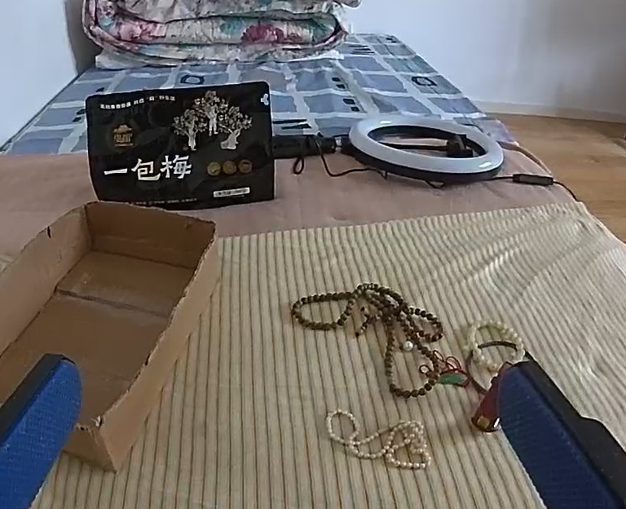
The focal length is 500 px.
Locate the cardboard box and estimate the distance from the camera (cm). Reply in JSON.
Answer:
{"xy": [89, 316], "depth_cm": 44.2}

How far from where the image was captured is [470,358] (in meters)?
0.43

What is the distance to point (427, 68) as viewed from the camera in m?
1.32

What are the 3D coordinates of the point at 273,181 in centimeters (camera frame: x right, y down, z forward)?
(-5.0, -9.3, 63.9)

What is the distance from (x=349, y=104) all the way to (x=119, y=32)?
649mm

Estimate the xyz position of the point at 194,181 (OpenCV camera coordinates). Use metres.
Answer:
(-0.148, -0.091, 0.614)

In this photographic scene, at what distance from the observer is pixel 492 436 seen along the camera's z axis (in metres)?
0.36

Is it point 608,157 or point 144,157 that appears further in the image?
point 608,157

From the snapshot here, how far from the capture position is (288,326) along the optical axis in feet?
1.51

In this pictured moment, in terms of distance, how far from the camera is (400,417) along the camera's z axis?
381mm

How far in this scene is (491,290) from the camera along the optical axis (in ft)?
1.67

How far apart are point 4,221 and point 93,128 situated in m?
0.18

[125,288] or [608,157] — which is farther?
[608,157]

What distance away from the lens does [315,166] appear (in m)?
0.74

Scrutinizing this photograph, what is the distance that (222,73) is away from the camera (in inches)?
46.95

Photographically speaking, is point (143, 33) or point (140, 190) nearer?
point (140, 190)

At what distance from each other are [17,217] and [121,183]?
6.09 inches

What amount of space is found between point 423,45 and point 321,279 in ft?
5.15
